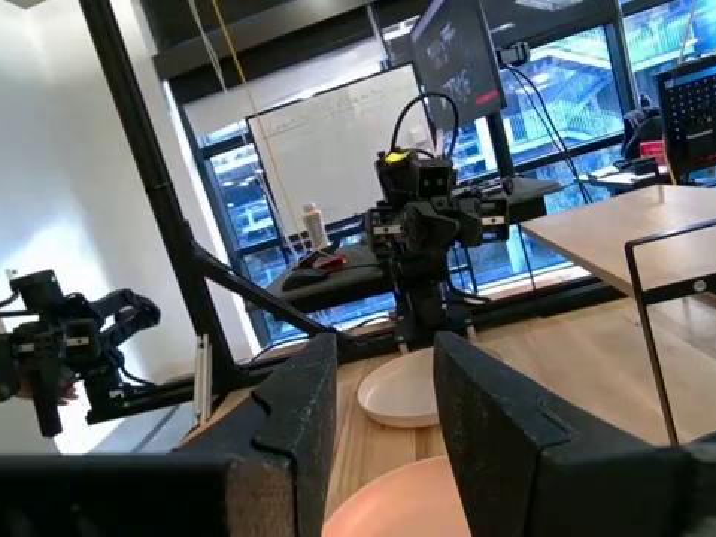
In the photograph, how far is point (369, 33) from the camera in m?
2.978

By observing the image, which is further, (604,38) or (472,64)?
(604,38)

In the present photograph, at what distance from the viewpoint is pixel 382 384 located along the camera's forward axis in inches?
25.83

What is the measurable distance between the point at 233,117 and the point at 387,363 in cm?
288.5

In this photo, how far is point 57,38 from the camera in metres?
2.773

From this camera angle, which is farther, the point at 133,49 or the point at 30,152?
the point at 133,49

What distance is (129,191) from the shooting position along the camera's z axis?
2928mm

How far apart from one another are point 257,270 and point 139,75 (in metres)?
1.475

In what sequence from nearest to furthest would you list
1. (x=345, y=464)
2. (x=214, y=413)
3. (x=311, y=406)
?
(x=311, y=406), (x=345, y=464), (x=214, y=413)

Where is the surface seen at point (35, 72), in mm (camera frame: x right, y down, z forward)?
(-1868, -1133, 2710)

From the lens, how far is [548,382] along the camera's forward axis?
1.802ft

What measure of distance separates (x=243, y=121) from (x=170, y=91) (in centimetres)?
53.5

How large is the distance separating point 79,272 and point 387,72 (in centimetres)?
212.0

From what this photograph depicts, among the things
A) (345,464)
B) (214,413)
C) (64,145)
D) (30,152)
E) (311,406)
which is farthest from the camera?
(64,145)

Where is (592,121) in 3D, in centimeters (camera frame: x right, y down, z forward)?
(163.4, -102.3, 341.7)

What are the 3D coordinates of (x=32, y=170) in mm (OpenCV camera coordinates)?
(-1760, -527, 2534)

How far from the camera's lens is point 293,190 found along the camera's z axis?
10.134ft

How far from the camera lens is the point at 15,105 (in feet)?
8.321

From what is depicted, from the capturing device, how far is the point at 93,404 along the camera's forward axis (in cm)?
84.1

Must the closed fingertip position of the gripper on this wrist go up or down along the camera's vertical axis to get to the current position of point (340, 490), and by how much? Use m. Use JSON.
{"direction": "down", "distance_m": 0.193}

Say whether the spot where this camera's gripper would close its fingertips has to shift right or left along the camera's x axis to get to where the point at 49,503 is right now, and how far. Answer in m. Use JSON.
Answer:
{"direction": "left", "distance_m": 0.030}

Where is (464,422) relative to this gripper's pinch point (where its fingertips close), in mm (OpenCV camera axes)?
(12, 8, -24)

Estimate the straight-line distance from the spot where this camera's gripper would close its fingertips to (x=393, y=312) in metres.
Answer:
0.788

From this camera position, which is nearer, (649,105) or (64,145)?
(64,145)

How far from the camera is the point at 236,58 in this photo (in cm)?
301.5

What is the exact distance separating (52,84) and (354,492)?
3.284 metres

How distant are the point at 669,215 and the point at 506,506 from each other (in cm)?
54.4
